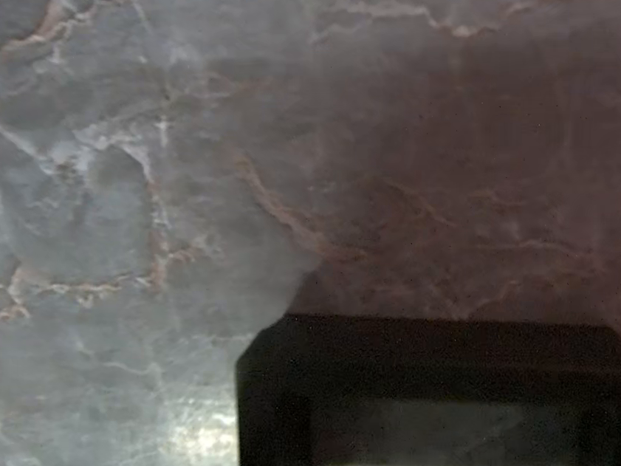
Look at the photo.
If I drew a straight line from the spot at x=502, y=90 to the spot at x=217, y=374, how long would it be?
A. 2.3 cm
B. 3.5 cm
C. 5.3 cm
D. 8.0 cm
D
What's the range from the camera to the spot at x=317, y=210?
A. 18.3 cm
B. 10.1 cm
B
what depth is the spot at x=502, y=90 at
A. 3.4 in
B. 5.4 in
A
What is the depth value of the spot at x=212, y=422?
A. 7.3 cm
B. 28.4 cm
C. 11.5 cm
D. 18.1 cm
C
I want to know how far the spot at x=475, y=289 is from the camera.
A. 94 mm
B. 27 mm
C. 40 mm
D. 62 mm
A
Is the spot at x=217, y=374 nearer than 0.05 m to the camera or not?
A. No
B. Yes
A
